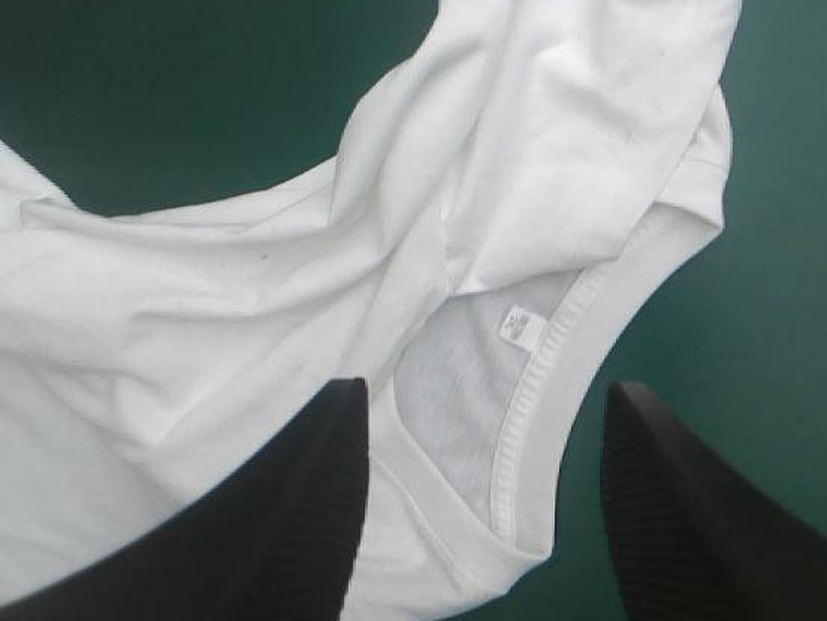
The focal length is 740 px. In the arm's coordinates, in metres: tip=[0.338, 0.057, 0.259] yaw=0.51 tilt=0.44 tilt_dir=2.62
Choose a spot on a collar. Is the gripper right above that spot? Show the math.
Collar: at (554, 364)
Where the gripper would land: (581, 326)
Error right in the picture ≈ -0.011 m
Error up in the picture ≈ -0.015 m
Picture right, in the arm's axes = (cos(yaw), sin(yaw)) = (cos(0.51), sin(0.51)) = (0.873, 0.488)
Picture up, in the arm's axes = (-sin(yaw), cos(yaw)) = (-0.488, 0.873)
Move = error right × picture right + error up × picture up = -0.011 × (0.873, 0.488) + (-0.015) × (-0.488, 0.873) = (-0.002, -0.018) m
Goal = tip + move = (0.338, 0.057) + (-0.002, -0.018) = (0.336, 0.039) m
Distance to move = √((-0.002)² + (-0.018)²) = 0.018 m
Lined up (within 0.02 m)? 0.018 < 0.02, so yes
